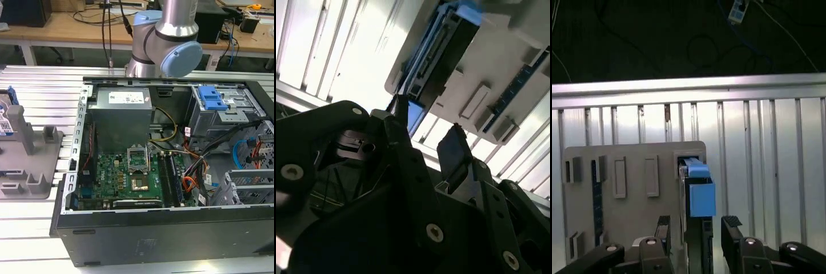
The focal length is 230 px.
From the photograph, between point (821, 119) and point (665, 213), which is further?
point (821, 119)

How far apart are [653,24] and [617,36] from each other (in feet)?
0.657

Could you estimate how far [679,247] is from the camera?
1.076 feet

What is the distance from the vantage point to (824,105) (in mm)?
354

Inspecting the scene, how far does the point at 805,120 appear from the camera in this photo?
13.77 inches

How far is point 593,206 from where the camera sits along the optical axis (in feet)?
0.984

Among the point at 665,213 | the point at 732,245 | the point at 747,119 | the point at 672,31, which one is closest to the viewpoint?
the point at 732,245

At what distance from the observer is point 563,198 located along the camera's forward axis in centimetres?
33.0

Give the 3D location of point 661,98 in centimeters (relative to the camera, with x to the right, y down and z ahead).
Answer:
(-4.2, -5.8, 34.1)

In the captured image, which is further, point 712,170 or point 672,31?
point 672,31

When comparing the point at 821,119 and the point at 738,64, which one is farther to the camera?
the point at 738,64

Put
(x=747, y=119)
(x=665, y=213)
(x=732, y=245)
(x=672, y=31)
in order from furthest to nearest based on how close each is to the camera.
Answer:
(x=672, y=31)
(x=747, y=119)
(x=665, y=213)
(x=732, y=245)

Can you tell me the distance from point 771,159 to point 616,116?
24.2cm

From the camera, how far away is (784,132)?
0.349 meters

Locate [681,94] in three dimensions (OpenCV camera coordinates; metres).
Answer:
(-0.012, -0.063, 0.342)

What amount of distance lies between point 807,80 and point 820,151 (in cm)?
11.0

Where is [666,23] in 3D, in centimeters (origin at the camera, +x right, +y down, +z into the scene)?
(-11.4, -59.1, 117.2)

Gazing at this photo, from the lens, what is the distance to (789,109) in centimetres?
34.9

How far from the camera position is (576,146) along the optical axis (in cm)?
33.3

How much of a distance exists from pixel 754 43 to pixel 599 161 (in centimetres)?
112.9

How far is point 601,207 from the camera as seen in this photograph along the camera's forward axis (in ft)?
1.057

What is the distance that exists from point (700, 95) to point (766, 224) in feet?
0.723

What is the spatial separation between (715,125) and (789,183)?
14.3 cm
